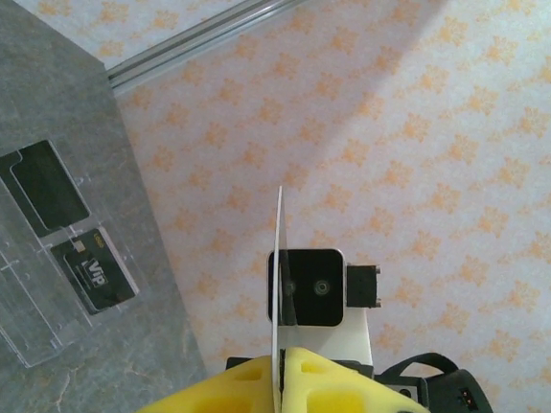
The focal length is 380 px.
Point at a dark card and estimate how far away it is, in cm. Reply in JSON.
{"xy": [90, 263], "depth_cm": 40.3}
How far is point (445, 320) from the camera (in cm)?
69.0
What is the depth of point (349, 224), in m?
0.727
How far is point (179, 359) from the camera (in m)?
0.639
